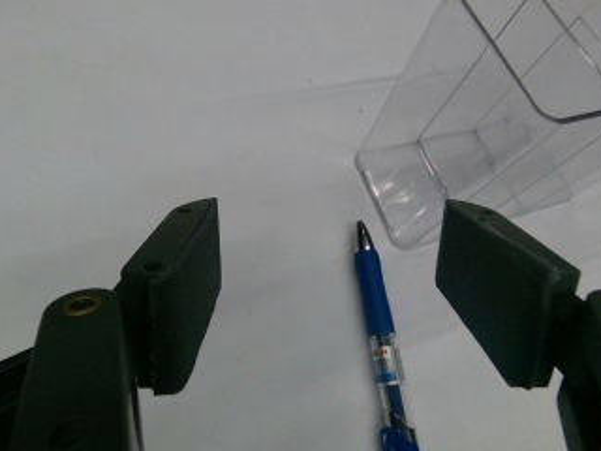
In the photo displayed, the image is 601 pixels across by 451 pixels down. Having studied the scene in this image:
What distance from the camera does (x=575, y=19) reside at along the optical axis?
17.1 centimetres

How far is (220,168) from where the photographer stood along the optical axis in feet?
0.67

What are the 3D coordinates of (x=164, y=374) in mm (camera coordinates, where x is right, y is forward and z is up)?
(-25, 76, -28)

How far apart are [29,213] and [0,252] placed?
1.9 centimetres

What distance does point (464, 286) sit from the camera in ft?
0.32

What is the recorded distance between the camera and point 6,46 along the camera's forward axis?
0.21m

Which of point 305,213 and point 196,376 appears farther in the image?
point 305,213

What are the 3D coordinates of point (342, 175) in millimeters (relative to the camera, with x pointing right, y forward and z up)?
(22, 215, 26)

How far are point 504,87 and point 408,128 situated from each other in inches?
2.10

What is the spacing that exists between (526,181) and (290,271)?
4.12 inches

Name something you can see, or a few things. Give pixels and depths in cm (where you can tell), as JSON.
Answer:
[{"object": "pen", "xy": [380, 342], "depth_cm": 17.3}, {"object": "clear box", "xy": [515, 123]}]

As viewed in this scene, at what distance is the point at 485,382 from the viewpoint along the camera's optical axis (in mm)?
183

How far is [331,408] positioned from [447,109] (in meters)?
0.12

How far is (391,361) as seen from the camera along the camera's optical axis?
0.553 feet

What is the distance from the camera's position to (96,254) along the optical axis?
0.17 meters

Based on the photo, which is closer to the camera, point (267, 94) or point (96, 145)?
point (96, 145)

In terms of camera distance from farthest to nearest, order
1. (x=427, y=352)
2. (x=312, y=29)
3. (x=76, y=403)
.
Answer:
(x=312, y=29)
(x=427, y=352)
(x=76, y=403)

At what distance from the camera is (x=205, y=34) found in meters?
0.24
